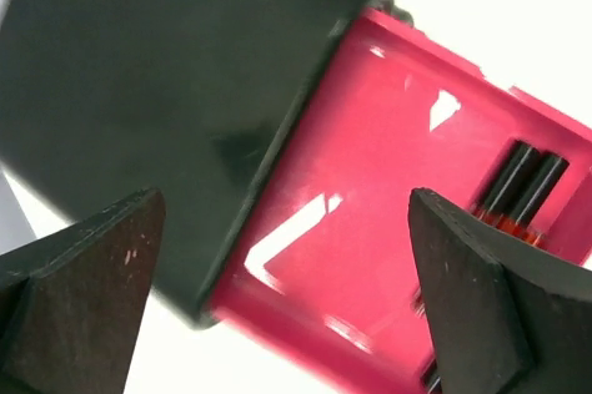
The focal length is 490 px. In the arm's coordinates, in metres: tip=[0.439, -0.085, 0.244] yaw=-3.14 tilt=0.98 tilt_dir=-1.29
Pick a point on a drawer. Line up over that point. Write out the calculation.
Drawer: at (400, 163)
Going straight down, the gripper lands at: (374, 185)
Offset right in the picture: about 0.013 m
Offset up in the picture: about 0.011 m
Picture right, in the arm's axes = (cos(yaw), sin(yaw)) = (cos(-3.14), sin(-3.14)) = (-1.000, -0.002)
Picture up, in the arm's axes = (-sin(yaw), cos(yaw)) = (0.002, -1.000)
Move = offset right * picture right + offset up * picture up = 0.013 * (-1.000, -0.002) + 0.011 * (0.002, -1.000) = (-0.013, -0.011) m
New position = tip + move = (0.439, -0.085) + (-0.013, -0.011) = (0.426, -0.096) m
Distance to move = sqrt((-0.013)^2 + (-0.011)^2) = 0.017 m
Lined up before the move (within 0.02 m)? 0.017 < 0.02, so yes
